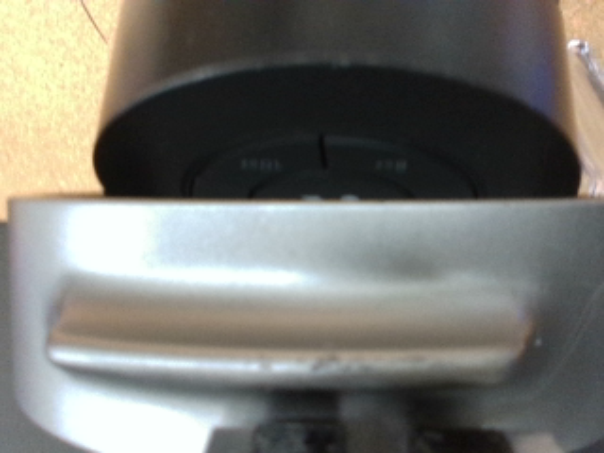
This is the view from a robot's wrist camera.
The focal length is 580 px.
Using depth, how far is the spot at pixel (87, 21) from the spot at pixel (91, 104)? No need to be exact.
roughly 3 in
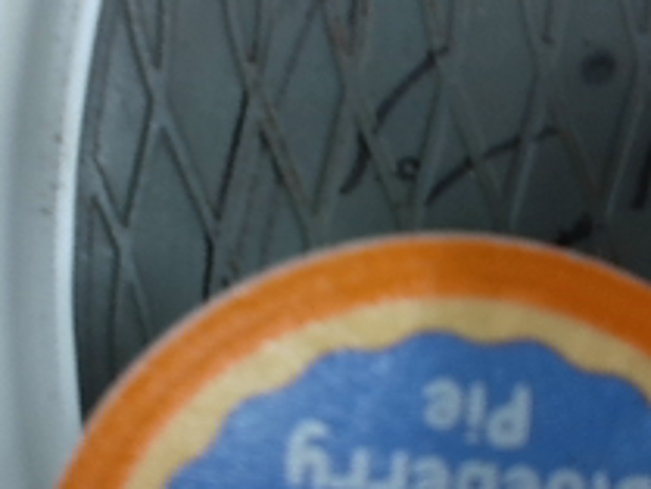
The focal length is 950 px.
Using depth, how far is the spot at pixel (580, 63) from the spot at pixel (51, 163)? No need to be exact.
roughly 2 in
